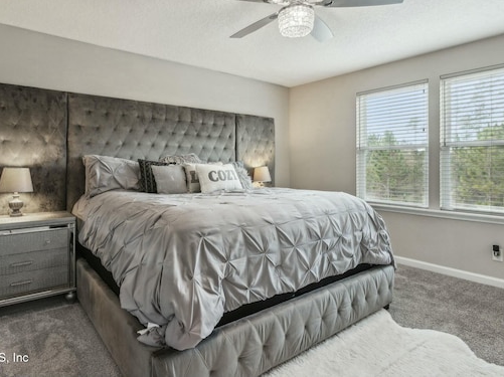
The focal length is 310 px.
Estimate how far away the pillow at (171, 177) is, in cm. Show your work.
Opposite edges: (153, 178), (186, 178)
Real span ≈ 31.7 cm
Apparent span = 186 - 153 = 33 px
Distance = focal length * real span / apparent span = 310 * 31.7 / 33 = 297.8 cm
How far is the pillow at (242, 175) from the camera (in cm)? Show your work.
Opposite edges: (235, 161), (250, 189)
Real span ≈ 37.5 cm
Apparent span = sqrt((250 - 235)^2 + (189 - 161)^2) = 32 px
Distance = focal length * real span / apparent span = 310 * 37.5 / 32 = 363.3 cm
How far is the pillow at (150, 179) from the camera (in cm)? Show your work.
Opposite edges: (152, 160), (153, 193)
Real span ≈ 32.1 cm
Apparent span = sqrt((153 - 152)^2 + (193 - 160)^2) = 33 px
Distance = focal length * real span / apparent span = 310 * 32.1 / 33 = 301.5 cm
